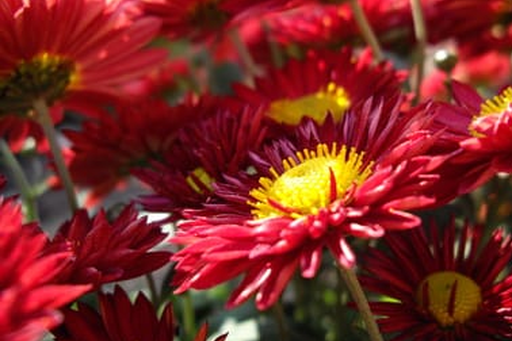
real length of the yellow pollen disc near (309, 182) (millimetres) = 20
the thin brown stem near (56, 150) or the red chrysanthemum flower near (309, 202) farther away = thin brown stem
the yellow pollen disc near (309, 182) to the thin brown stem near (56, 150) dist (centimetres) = 6
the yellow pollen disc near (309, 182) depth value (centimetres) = 20
